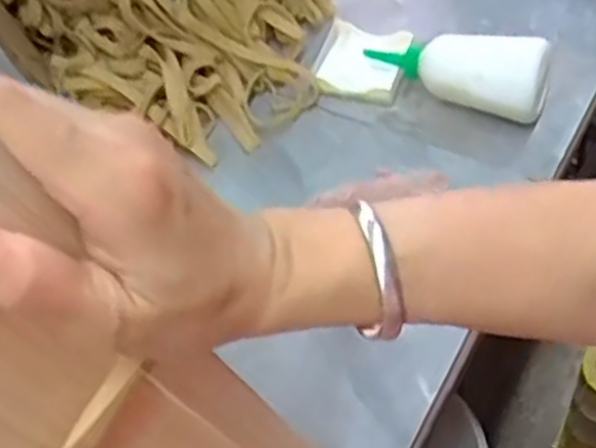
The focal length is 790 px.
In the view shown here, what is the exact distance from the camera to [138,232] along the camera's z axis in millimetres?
265

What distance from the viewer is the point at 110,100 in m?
0.69

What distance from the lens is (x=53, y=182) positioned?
0.851 ft

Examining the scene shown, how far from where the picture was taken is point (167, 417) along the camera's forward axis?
13.95 inches

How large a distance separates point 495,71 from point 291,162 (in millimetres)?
180

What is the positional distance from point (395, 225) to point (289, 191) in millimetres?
333

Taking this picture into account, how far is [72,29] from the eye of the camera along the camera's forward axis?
0.75 metres

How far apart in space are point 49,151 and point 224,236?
0.219 feet

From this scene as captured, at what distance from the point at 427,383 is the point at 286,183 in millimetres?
214

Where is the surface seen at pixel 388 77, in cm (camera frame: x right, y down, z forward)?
(7.8, -12.1, 66.9)

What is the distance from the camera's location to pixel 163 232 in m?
0.27

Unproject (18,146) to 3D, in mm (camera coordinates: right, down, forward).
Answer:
(-81, -22, 255)

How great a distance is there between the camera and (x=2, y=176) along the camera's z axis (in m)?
0.26

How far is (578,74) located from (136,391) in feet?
1.54

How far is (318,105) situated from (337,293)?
39.1cm

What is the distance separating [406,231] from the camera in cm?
32.8

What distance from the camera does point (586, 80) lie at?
640 mm

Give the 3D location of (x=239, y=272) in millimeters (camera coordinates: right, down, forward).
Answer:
(-20, 18, 296)
